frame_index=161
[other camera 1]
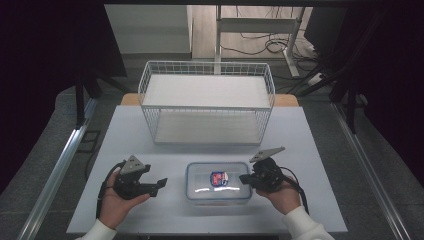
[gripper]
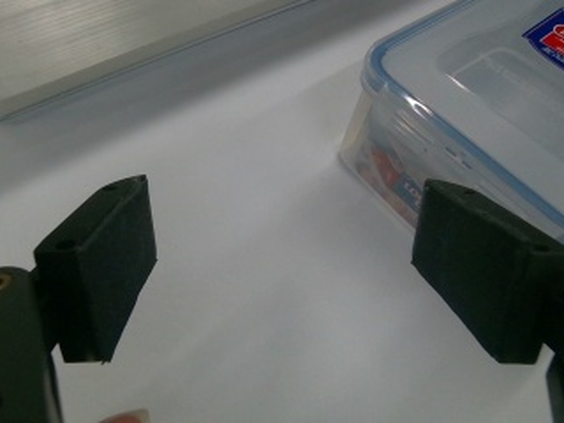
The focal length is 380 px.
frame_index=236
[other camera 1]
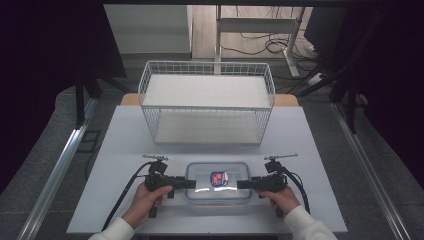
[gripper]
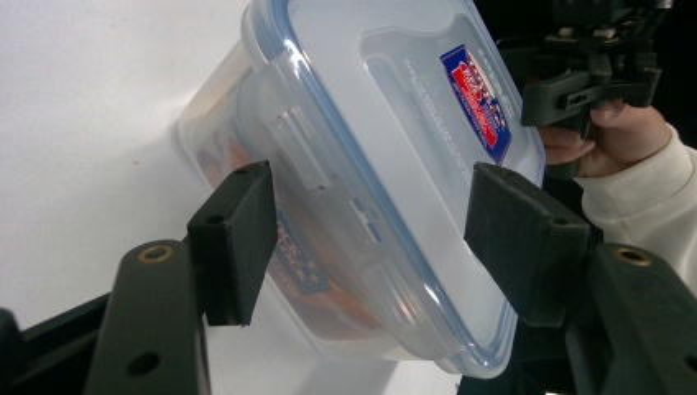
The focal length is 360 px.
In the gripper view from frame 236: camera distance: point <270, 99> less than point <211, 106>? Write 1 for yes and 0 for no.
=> 1
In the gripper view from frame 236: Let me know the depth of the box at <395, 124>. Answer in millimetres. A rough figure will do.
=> 103mm
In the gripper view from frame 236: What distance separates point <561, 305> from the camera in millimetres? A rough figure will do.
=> 75mm
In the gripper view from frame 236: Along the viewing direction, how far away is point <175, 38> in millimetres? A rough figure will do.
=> 142mm
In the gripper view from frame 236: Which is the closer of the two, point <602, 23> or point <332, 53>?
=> Point <332, 53>
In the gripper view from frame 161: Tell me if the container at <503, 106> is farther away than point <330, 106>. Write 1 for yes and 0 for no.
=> 0
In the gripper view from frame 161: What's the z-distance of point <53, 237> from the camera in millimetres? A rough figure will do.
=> 72mm
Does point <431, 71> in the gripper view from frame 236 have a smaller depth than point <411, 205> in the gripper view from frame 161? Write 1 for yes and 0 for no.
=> 1
